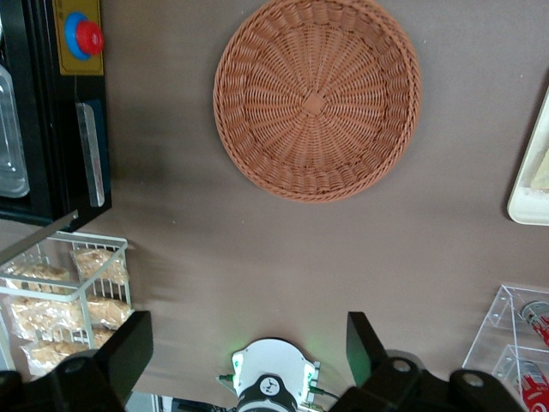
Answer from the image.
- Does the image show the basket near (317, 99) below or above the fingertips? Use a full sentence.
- In the image, the basket near (317, 99) is above the fingertips.
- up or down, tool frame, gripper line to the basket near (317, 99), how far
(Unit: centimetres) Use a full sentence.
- The tool-frame vertical offset from the gripper line to the basket near (317, 99) comes out to 16.2 centimeters up.
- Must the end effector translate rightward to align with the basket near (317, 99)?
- yes
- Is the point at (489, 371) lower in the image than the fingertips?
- Yes.
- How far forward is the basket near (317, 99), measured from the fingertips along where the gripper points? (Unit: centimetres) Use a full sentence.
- For the fingertips to be even with the basket near (317, 99), the arm must advance 37.4 centimeters.
